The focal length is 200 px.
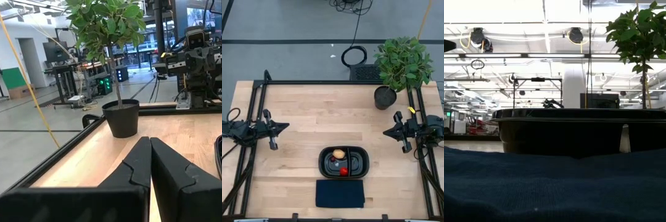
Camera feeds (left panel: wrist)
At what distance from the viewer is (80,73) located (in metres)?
5.440

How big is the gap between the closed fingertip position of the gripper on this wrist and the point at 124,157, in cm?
41.4

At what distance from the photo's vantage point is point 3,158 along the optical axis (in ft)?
8.889

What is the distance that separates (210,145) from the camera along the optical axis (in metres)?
0.480

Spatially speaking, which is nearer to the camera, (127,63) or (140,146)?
(140,146)

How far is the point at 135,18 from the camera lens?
1.707 feet

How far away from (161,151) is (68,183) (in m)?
0.404

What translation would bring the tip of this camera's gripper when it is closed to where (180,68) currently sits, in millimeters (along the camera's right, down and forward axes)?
(173, -141, 437)

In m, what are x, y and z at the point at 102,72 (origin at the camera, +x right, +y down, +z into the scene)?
(-0.223, -1.118, 5.862)

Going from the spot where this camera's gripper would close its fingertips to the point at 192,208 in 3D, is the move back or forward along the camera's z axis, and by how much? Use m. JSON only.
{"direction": "back", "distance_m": 0.058}

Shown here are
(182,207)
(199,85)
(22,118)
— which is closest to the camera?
(182,207)

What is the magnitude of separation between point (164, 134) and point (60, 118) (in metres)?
3.705

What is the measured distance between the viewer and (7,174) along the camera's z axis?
2311 millimetres

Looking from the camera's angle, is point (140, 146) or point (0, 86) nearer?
point (140, 146)

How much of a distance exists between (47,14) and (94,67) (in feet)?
7.141

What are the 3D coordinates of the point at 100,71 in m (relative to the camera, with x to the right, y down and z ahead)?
(-0.293, -1.150, 5.849)

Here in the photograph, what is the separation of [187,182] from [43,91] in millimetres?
6884

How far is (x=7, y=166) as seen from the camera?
98.24 inches

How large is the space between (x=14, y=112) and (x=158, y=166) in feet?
18.669

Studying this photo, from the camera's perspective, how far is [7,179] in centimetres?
220.6

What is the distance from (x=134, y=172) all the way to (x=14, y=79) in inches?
287.29

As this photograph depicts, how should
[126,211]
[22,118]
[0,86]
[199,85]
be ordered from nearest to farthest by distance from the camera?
1. [126,211]
2. [199,85]
3. [22,118]
4. [0,86]

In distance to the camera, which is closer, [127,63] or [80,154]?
[80,154]

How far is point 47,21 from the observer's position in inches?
241.81

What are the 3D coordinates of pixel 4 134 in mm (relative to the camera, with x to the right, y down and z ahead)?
(-1852, 407, 3706)

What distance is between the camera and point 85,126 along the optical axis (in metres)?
0.815

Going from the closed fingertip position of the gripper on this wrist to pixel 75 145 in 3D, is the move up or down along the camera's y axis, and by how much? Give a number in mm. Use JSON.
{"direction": "down", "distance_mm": 86}
